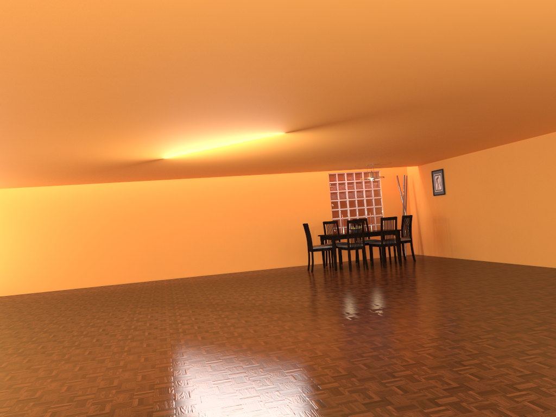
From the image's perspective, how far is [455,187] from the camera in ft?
26.6

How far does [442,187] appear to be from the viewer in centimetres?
846

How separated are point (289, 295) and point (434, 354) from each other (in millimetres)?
2822

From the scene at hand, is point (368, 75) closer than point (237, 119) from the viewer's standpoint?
Yes

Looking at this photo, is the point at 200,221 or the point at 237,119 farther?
the point at 200,221

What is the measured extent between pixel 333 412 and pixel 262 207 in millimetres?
6864

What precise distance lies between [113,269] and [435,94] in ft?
21.2

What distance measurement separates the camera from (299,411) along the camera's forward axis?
220 centimetres

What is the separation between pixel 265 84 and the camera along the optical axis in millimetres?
2944

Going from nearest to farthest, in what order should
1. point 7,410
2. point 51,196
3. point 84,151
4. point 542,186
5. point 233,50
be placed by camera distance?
point 233,50 < point 7,410 < point 84,151 < point 542,186 < point 51,196

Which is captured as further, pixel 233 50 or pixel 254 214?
pixel 254 214

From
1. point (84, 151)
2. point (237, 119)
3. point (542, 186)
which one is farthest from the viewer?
point (542, 186)

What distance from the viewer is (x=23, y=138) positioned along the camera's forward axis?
13.0 ft

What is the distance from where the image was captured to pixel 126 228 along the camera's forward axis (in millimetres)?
8356

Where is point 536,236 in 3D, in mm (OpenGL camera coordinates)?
(3456, -374, -6433)

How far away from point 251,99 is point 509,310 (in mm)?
2675

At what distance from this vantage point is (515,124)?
516 cm

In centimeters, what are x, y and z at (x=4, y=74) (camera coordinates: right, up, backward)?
(-137, 67, -241)

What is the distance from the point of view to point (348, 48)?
95.5 inches

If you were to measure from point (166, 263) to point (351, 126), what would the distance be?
5.06 m

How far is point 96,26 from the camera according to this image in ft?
6.38

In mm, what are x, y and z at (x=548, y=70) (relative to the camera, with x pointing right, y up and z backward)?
(1756, 897, -3125)

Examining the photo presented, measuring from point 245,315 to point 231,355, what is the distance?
1.36 m
